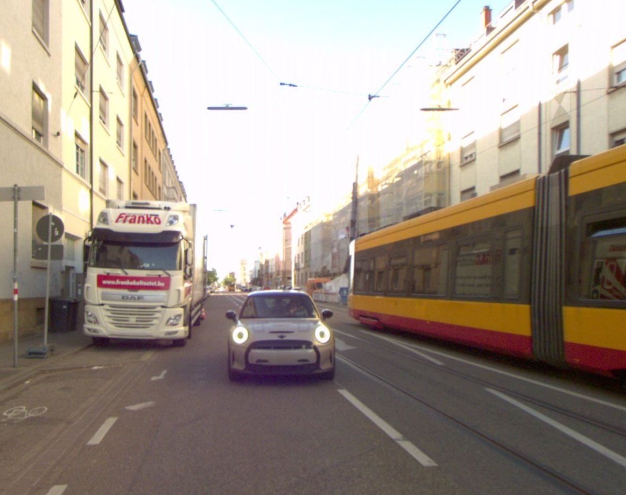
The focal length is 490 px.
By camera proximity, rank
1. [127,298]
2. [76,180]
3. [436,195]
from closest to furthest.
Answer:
1. [127,298]
2. [76,180]
3. [436,195]

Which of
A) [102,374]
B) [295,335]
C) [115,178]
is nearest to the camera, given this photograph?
[295,335]

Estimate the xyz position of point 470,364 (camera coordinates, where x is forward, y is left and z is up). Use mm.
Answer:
(10373, -3083, -2410)

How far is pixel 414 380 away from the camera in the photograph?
853 centimetres

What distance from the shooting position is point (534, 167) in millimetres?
25238

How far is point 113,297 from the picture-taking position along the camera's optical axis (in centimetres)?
1080

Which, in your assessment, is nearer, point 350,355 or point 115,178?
point 350,355

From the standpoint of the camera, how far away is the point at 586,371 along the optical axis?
24.2 ft

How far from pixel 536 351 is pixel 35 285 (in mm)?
12314

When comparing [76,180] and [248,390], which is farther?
[76,180]

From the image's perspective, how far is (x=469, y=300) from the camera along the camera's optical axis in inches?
409

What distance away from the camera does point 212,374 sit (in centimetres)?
884

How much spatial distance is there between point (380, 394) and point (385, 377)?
1.40 metres

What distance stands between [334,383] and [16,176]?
32.0ft

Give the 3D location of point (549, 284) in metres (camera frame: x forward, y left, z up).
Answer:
(8.00, -3.46, -0.60)

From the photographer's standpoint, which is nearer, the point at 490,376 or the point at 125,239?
the point at 490,376

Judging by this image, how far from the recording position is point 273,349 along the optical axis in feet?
23.4

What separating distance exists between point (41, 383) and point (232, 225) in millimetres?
26228

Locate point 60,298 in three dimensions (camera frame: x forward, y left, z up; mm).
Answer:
(14950, 8369, -1652)

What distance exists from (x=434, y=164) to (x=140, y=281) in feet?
83.7

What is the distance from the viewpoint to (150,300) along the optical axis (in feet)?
35.9

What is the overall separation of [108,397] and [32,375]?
2037mm

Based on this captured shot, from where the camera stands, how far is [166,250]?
11.3m
